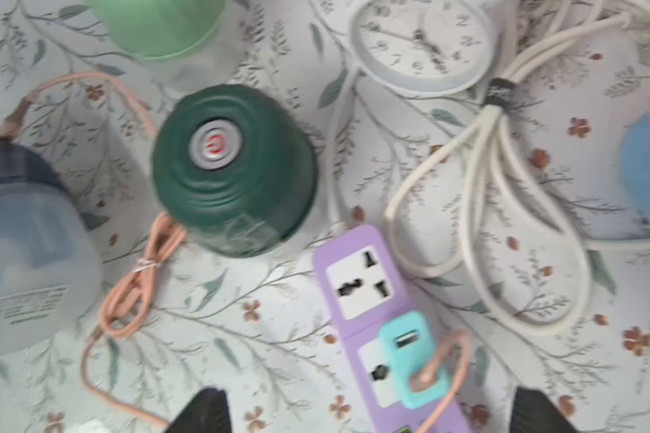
[INFO] distance the purple power strip seen at (355, 267) to the dark green grinder seen at (233, 160): 11cm
